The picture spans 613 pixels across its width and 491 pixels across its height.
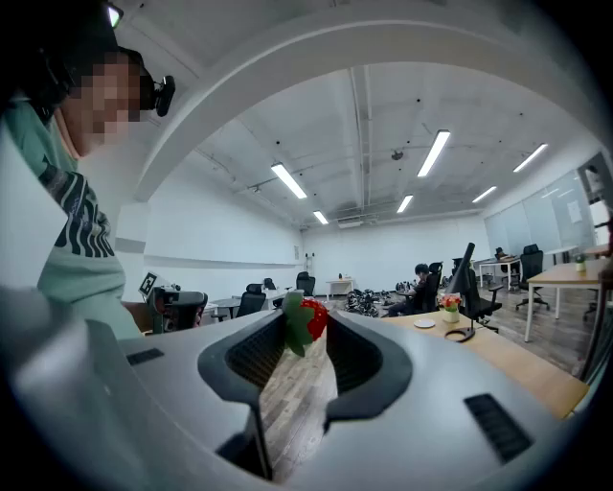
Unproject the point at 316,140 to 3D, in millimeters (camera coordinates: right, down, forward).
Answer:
(186, -1873, 2336)

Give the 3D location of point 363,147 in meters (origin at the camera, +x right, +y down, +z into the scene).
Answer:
(1.138, -1.898, 2.471)

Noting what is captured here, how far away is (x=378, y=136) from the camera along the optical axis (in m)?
2.309

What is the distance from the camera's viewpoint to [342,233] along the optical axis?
6.046 meters

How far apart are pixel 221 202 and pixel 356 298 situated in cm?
454.2

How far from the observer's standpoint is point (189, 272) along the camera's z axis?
2.024m

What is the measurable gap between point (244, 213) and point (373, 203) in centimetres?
454.5

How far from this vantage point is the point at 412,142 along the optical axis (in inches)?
93.02

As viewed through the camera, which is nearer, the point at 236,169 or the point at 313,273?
the point at 236,169

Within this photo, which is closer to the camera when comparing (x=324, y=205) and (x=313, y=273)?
(x=324, y=205)

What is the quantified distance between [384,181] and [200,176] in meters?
4.716

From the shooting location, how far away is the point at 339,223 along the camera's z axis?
18.421 feet

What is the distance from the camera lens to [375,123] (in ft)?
6.584

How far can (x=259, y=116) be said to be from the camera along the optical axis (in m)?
1.727

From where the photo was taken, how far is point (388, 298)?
4263 millimetres

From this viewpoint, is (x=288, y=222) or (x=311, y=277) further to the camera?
(x=288, y=222)

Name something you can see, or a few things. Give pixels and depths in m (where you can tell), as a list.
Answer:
- plate [423,324]: 0.774 m
- red strawberry [316,320]

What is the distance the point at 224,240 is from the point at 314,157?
2542mm
